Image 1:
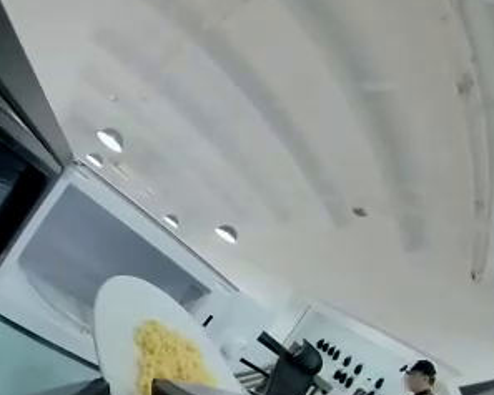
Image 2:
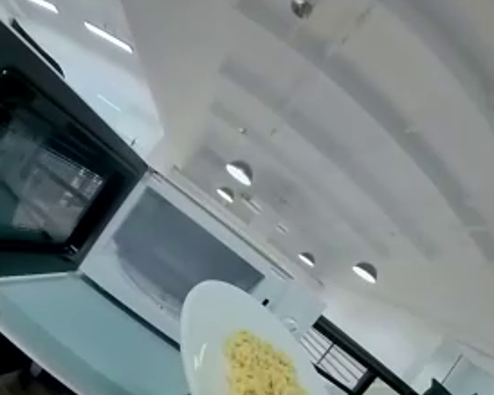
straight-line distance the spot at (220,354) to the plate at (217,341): 0.007 meters
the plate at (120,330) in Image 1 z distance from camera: 0.108 meters
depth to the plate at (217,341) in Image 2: 0.127 meters
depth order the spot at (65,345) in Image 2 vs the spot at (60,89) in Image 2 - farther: the spot at (65,345) in Image 2
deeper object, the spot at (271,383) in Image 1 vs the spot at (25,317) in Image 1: the spot at (271,383) in Image 1
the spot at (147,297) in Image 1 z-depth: 0.146 meters
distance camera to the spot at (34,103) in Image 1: 0.104 meters
